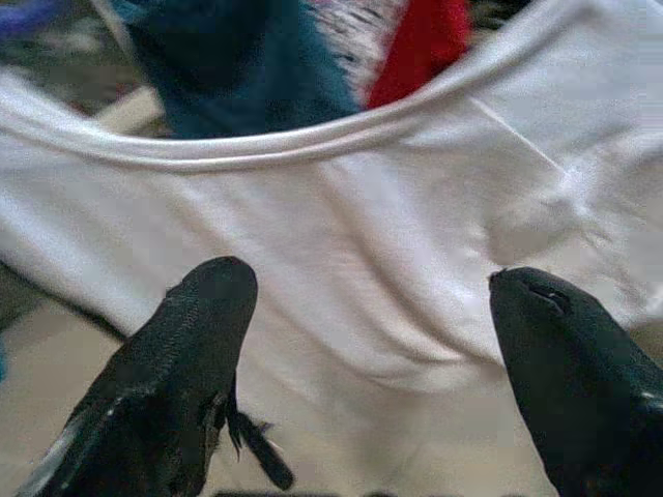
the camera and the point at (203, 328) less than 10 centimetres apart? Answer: yes
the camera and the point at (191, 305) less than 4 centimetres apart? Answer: no
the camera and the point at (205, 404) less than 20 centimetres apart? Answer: yes
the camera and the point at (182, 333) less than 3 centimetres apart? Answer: no
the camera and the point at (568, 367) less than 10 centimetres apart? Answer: yes
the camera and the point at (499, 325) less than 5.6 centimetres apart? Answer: no
